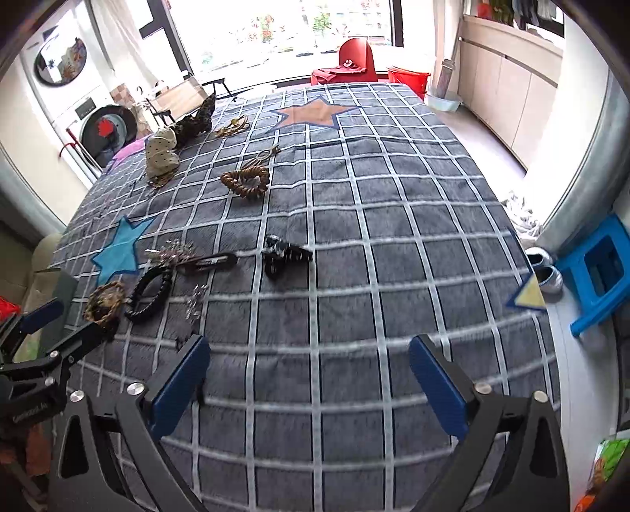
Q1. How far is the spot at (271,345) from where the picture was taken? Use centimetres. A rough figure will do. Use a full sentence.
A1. From the viewpoint of this photo, the spot at (271,345) is 16 centimetres away.

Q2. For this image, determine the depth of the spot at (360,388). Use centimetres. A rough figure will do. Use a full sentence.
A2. From the look of it, the spot at (360,388) is 13 centimetres from the camera.

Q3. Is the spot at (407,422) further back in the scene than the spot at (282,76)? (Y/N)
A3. N

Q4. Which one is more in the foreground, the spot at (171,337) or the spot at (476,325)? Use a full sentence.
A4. Of the spot at (171,337) and the spot at (476,325), nearest the camera position is the spot at (476,325).

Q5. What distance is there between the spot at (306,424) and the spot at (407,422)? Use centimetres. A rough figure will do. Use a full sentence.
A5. In the real scene, the spot at (306,424) and the spot at (407,422) are separated by 6 centimetres, point to point.

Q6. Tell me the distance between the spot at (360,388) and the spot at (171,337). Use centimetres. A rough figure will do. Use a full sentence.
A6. Between the spot at (360,388) and the spot at (171,337), the distance is 15 centimetres.

